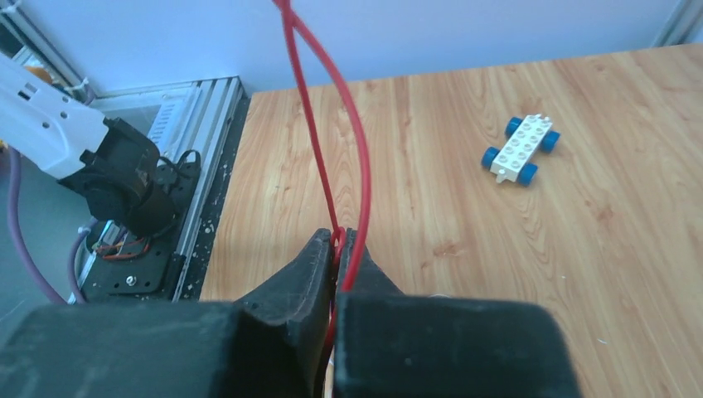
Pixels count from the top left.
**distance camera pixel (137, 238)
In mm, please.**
443 mm

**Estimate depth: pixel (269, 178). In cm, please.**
49.9 cm

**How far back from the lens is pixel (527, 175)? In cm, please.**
41.4 cm

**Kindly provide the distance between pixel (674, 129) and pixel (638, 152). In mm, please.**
65 mm

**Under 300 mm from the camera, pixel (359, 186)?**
No

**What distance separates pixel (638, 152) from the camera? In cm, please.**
43.4 cm

